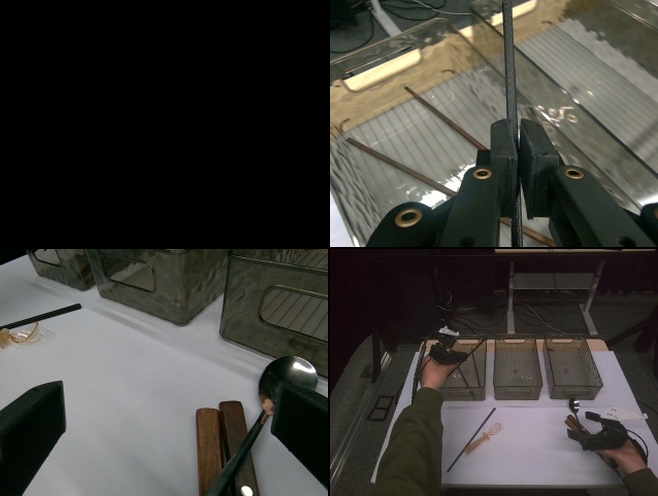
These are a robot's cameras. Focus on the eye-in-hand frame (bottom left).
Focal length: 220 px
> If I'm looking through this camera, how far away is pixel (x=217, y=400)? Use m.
The camera is 0.175 metres from pixel (x=217, y=400).
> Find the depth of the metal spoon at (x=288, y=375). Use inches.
Maybe 6.7 inches.
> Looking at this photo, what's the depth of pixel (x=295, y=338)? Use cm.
17.4 centimetres from the camera.
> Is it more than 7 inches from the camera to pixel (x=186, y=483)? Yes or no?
No.
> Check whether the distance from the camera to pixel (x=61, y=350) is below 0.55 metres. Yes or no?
Yes.
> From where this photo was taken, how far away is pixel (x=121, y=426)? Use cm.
The depth is 16.6 centimetres.
